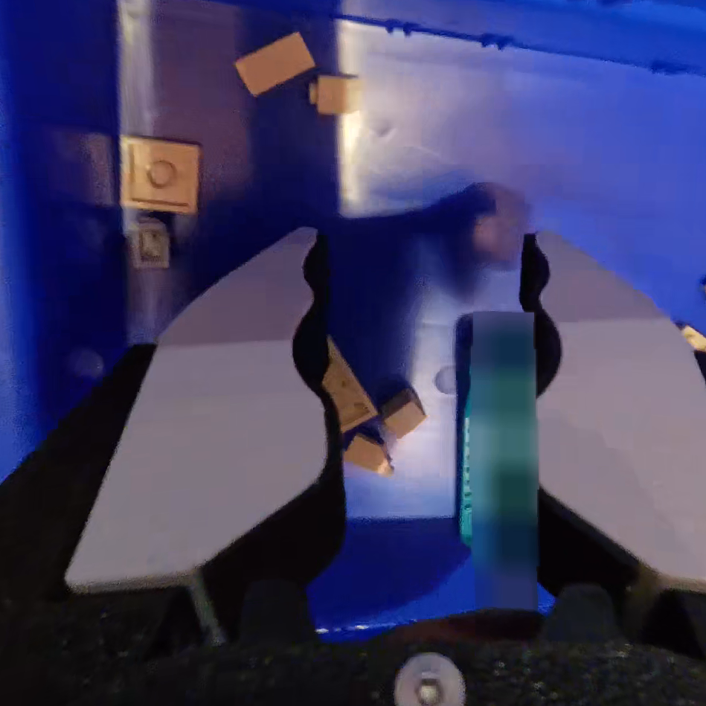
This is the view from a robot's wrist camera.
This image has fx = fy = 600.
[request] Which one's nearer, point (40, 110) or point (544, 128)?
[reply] point (40, 110)
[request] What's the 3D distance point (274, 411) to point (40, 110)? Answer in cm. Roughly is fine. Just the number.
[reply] 6
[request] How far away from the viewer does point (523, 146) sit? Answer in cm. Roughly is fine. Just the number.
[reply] 14
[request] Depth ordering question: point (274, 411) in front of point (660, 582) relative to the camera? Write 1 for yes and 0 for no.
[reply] 0
